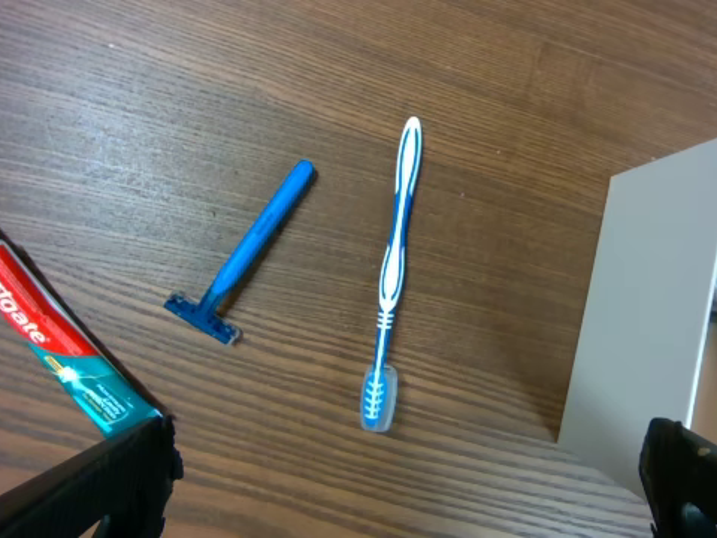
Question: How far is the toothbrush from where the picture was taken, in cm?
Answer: 28.7

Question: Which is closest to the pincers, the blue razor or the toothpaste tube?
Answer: blue razor

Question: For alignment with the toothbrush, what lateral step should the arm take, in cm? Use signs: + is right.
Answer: -1.1

